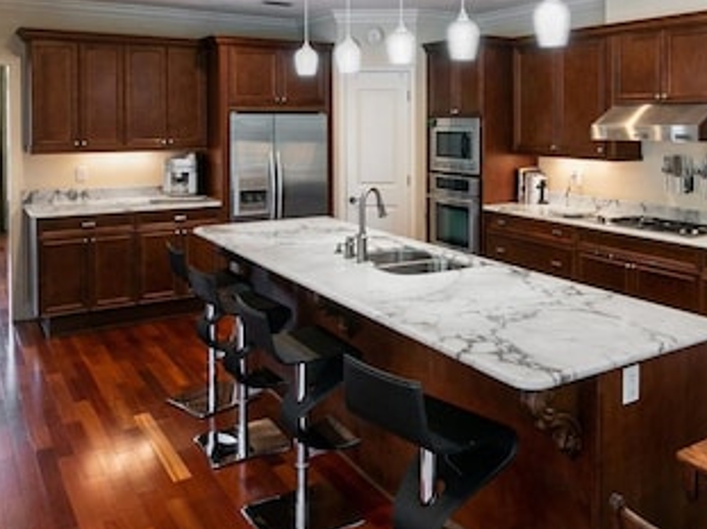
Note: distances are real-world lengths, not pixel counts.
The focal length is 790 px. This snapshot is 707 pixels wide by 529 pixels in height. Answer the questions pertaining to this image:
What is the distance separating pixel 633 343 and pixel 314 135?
5347 mm

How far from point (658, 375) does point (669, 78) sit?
3.16 m

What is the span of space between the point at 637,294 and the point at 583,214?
3.79ft

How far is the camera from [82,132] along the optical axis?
276 inches

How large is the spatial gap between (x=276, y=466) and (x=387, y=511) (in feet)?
2.47

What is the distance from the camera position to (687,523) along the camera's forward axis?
8.89 feet

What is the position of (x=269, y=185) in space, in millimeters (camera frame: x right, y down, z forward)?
(-717, -713, 7289)

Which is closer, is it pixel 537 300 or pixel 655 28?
pixel 537 300

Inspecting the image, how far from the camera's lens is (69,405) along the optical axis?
16.9 ft

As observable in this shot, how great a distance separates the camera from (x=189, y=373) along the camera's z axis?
5.65 m

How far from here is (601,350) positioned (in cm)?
238

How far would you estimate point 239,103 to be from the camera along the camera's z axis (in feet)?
23.4

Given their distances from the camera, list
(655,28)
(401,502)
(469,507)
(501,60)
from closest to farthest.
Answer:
(401,502) → (469,507) → (655,28) → (501,60)

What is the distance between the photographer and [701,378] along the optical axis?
264cm

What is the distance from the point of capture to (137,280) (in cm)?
697

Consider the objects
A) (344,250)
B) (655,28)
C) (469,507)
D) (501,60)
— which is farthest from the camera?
(501,60)

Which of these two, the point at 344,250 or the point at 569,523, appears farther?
the point at 344,250

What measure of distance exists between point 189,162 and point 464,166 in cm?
252

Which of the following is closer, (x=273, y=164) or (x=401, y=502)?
(x=401, y=502)

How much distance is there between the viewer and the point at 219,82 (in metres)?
7.11

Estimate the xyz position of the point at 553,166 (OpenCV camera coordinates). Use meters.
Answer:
(1.73, -0.84, 6.67)

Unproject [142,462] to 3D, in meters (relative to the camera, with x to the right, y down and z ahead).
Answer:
(-1.03, 0.99, 4.22)

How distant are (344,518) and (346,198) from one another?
174 inches
